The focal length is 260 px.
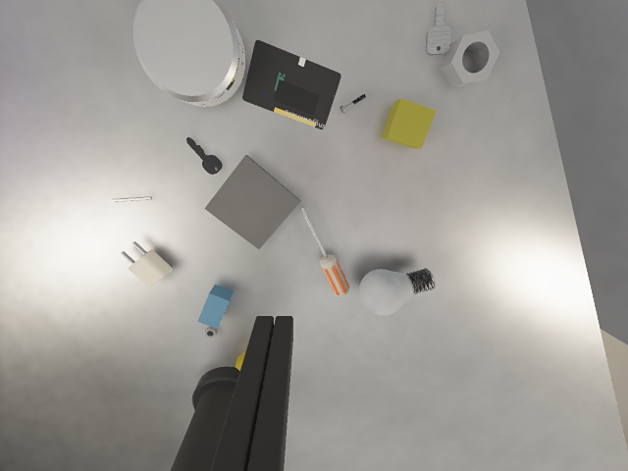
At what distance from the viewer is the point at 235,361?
35.7cm

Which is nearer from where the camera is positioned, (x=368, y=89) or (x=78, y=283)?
(x=368, y=89)

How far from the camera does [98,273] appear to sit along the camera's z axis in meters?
0.31

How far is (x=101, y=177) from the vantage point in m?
0.27

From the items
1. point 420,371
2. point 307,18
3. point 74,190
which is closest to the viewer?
point 307,18

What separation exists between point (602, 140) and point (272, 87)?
0.67m

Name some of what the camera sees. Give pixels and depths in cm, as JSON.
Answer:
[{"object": "bulb", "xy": [392, 288], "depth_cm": 27.8}, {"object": "bolt", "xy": [351, 103], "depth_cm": 25.7}, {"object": "card", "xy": [290, 85], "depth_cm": 25.4}, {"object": "tile", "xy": [252, 202], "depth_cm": 28.1}, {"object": "key", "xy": [207, 159], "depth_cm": 27.0}, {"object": "block", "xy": [408, 124], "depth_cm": 25.1}]

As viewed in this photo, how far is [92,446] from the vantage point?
39.6 centimetres

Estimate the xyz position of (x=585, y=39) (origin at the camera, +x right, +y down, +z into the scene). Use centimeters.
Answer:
(48.1, -34.7, 46.0)

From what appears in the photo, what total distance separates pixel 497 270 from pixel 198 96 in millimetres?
385

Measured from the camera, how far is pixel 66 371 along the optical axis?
350 millimetres

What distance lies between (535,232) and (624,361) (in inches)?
76.43

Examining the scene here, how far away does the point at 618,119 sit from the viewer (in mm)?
474

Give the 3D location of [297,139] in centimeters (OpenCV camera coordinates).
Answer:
(-1.7, -10.0, 27.0)

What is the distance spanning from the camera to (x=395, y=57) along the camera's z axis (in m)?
0.25

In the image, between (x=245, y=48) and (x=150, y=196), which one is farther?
(x=150, y=196)

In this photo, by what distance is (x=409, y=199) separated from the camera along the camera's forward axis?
296mm

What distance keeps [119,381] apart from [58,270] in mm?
172
